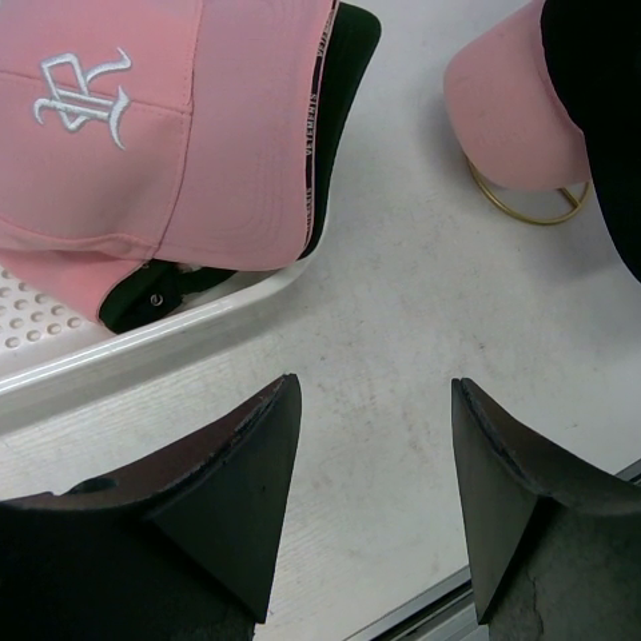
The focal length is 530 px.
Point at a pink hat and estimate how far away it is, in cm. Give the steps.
Pixel: (514, 130)
Opposite edges: (488, 33), (534, 190)
Size in the image = √((534 − 488)² + (190 − 33)²) = 164 px
Physical size ≈ 11.8 cm
Distance = focal length × physical size / size in the image = 530 × 11.8 / 164 = 38.1 cm
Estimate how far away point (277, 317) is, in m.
0.390
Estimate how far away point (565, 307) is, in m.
0.484
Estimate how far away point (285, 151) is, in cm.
23.4
